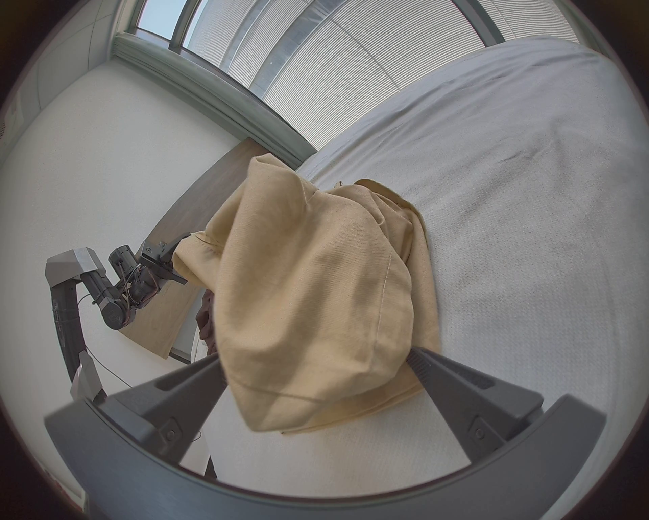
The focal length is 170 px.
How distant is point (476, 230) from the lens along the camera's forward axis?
0.106m

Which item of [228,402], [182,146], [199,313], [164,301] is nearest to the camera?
[228,402]

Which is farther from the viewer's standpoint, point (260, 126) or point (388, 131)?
point (260, 126)

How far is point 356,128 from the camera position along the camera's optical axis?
2.328 ft

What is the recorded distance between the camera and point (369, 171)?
11.64 inches

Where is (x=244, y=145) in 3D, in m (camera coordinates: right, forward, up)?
(-0.601, 1.108, 0.862)

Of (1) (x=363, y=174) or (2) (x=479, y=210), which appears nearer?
(2) (x=479, y=210)

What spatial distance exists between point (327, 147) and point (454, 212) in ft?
3.292

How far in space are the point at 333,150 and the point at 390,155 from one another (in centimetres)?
53.0

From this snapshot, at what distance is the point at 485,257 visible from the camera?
9.3 centimetres

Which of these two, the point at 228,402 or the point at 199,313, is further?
the point at 199,313

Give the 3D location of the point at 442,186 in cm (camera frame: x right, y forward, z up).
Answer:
(12.3, 15.2, 7.7)

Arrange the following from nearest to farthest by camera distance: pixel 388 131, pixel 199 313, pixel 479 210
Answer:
pixel 479 210, pixel 388 131, pixel 199 313

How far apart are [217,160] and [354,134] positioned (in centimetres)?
91.9

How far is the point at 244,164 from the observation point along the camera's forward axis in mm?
1087

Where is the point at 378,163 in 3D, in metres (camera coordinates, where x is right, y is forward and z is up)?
(0.100, 0.292, 0.179)

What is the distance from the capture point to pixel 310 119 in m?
1.043

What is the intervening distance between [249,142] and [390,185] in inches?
55.03

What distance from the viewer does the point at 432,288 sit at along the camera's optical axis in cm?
10.9

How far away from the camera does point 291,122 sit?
1.089 meters

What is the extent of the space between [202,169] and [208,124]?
47.5 centimetres

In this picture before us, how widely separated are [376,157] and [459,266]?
0.959 feet

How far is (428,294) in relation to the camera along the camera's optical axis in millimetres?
107
